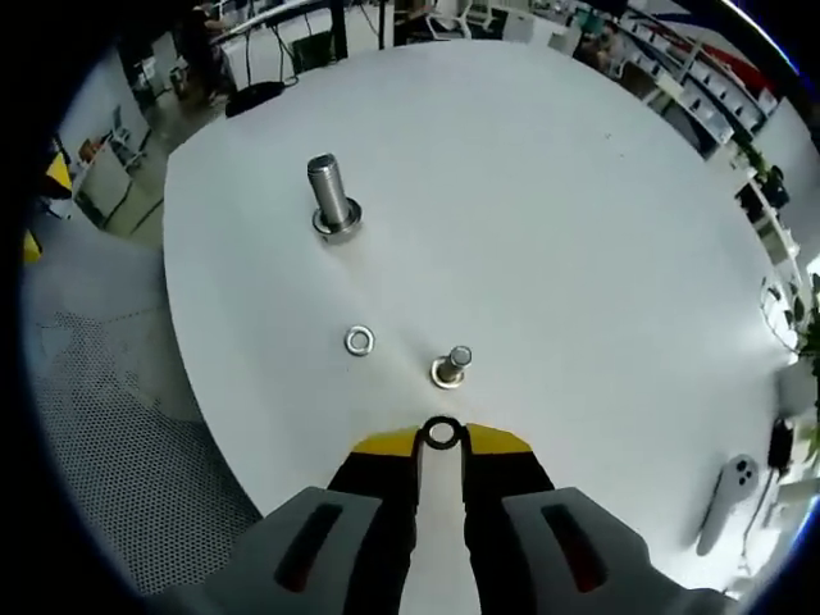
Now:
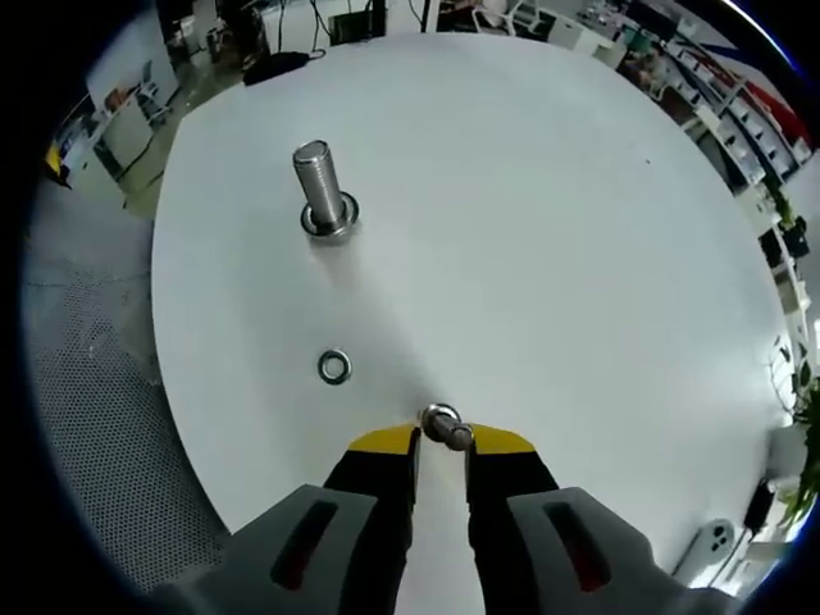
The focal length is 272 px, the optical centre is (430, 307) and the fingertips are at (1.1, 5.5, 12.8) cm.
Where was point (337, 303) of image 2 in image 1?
[353, 289]
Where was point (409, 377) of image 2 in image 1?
[423, 351]
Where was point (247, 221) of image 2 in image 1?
[260, 231]
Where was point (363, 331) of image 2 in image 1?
[378, 309]
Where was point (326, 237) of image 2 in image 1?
[335, 235]
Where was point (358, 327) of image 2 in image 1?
[374, 306]
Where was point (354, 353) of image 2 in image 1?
[374, 329]
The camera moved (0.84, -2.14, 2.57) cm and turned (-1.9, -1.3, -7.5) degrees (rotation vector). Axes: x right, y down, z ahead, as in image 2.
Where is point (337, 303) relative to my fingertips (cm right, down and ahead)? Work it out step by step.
Same point in image 1: (353, 289)
Lens distortion: small
Without the rotation = (353, 289) rotated by (1.9, 1.3, 7.5) degrees = (363, 271)
Parallax in y = 271 - 303 = -32 px
Pixels from centre = 271 - 307 = -36 px
Depth = (focal length * move down - pixels from centre * move ahead) / parallax = (272 * (-2.14) - (-36) * 2.57) / (-32) = (-582.08 - (-92.52)) / (-32) = -489.56 / (-32) = 15.3 cm
Right of the camera ~ -5.5 cm
Down from the camera ~ -0.3 cm
From the fingertips = (right, down, depth) - fingertips = (-5.5, -0.3, 15.3) - (1.1, 5.5, 12.8) = (-6.6, -5.8, 2.5) cm
Between the fingers? no
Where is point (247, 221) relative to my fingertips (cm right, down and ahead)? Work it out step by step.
Same point in image 1: (260, 231)
Lens distortion: too large to triangulate
Depth by eye ~ 16.2 cm
Right of the camera ~ -13.7 cm
Down from the camera ~ -6.5 cm
From the fingertips = (right, down, depth) - fingertips = (-13.7, -6.5, 16.2) - (1.1, 5.5, 12.8) = (-14.8, -12.0, 3.4) cm
Between the fingers? no
